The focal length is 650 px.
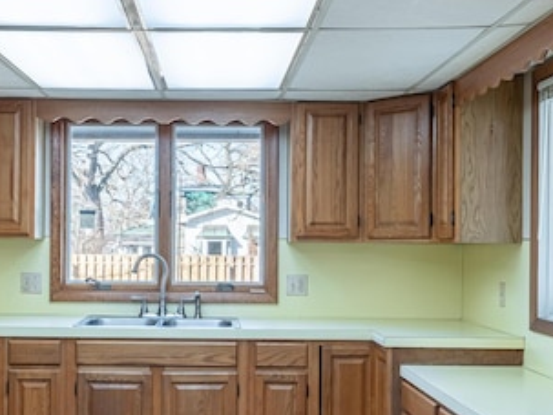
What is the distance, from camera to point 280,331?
3.27m

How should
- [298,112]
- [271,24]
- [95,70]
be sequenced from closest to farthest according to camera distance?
1. [271,24]
2. [95,70]
3. [298,112]

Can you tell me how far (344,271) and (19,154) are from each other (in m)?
1.96

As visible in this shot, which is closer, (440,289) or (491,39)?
(491,39)

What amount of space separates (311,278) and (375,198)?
63 centimetres

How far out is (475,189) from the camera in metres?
3.21

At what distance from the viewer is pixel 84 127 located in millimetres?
3744

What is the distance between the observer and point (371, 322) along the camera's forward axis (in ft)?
12.1

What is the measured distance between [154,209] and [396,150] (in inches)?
55.6

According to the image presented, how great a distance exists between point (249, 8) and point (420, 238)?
1.75m

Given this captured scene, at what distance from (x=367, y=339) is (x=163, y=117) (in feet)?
5.30

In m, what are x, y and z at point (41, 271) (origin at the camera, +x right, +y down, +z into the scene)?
(-1.39, 0.37, 3.66)

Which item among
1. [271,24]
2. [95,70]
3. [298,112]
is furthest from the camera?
[298,112]

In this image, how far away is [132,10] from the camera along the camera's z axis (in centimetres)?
214

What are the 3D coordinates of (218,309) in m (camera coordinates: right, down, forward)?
(-0.35, 0.60, 3.75)

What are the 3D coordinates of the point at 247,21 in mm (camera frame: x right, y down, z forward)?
(-108, -644, 2290)

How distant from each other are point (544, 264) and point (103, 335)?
6.80ft

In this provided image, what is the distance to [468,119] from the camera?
10.6 feet

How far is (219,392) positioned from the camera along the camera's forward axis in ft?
10.6

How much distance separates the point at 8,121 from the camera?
3.42 metres

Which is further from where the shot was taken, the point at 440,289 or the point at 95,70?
the point at 440,289

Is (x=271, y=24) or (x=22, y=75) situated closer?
(x=271, y=24)

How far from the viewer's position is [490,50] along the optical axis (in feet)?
9.03
